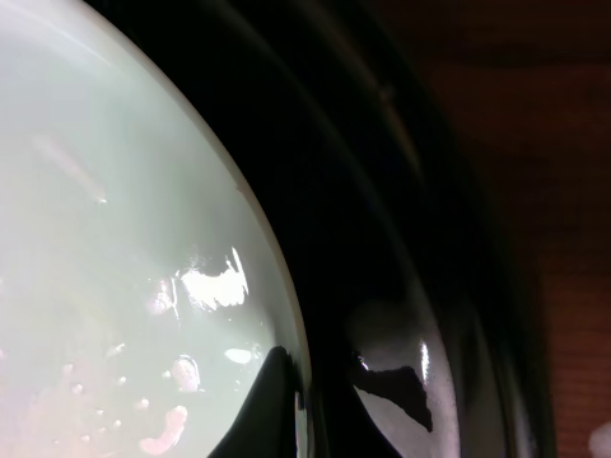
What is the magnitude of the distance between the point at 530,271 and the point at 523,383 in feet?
0.094

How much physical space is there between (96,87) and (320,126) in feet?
0.166

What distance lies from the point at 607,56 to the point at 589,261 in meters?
0.041

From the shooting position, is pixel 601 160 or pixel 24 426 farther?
pixel 24 426

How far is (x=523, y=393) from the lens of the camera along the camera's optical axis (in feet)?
0.327

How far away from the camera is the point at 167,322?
106 millimetres

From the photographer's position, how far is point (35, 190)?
0.328ft

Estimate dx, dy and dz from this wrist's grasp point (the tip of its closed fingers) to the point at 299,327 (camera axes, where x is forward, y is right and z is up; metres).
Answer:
(0.002, 0.002, 0.011)

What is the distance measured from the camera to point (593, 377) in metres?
0.098

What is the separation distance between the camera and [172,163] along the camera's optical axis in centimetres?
9.3

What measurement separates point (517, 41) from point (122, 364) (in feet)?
0.394

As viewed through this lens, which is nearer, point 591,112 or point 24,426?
point 591,112

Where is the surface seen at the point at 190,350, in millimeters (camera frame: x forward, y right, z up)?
(108, -31, -32)

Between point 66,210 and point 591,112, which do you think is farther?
point 66,210

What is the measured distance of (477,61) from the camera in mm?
78

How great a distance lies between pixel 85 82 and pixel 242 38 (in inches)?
1.45

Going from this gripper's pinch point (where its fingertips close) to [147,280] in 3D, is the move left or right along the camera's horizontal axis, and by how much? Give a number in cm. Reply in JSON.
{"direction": "left", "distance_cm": 3.7}

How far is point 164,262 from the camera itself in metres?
0.101

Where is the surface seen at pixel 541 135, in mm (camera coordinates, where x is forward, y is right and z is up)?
(81, 46, 18)

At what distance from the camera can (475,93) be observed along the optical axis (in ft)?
0.262

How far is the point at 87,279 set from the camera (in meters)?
0.106

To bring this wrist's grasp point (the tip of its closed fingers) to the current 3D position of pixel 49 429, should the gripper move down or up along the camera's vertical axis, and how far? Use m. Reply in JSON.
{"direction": "down", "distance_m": 0.026}

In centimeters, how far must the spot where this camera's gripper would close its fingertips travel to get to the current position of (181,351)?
3.2

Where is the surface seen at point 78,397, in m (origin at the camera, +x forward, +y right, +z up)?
(0.117, -0.066, -0.049)

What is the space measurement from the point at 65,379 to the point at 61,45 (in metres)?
0.090
